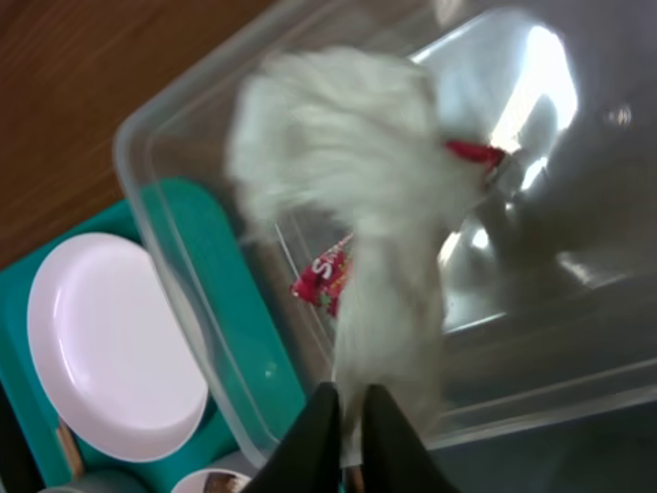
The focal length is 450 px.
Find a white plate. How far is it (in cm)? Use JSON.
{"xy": [123, 384], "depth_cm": 37.5}
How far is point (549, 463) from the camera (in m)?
0.269
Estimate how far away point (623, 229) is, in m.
0.241
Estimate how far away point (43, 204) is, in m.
0.393
